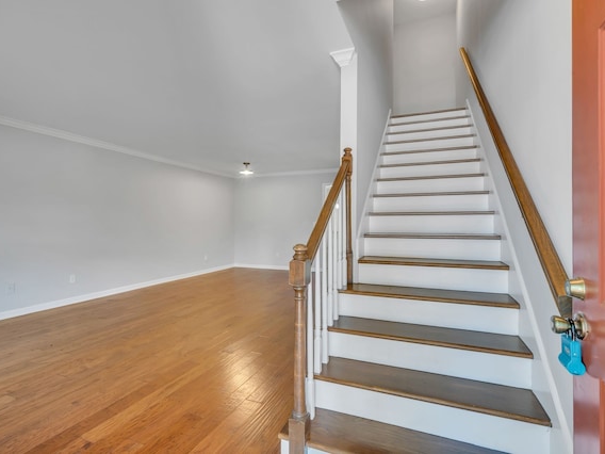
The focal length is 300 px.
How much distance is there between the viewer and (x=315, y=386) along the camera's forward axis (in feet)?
5.14

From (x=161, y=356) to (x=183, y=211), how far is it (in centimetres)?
421

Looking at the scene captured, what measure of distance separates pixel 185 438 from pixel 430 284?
174 centimetres

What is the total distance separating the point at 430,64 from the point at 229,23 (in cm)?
477

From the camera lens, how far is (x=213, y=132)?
4.32 m

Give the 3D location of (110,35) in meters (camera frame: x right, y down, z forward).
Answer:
(-1.33, -1.32, 2.10)

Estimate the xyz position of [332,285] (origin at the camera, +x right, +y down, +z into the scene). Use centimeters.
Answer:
(19, 37, 187)

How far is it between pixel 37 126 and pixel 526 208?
5.32 m

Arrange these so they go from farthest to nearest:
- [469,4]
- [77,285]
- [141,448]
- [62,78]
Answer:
[77,285] → [469,4] → [62,78] → [141,448]

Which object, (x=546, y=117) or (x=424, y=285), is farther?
(x=424, y=285)

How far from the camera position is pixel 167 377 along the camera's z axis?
2316mm

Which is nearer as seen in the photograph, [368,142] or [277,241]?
[368,142]

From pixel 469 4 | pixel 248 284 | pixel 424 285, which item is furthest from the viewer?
pixel 248 284

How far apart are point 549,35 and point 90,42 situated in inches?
109

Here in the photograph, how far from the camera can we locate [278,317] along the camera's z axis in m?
3.73

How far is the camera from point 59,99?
316 cm

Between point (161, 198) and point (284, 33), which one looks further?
point (161, 198)

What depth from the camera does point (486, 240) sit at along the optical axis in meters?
2.05

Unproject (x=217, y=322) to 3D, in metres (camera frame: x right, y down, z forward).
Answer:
(-1.00, 1.14, 3.57)

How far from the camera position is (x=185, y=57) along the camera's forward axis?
7.79 feet

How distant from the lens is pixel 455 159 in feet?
9.60

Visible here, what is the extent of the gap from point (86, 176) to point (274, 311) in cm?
352

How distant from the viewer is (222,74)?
2632mm
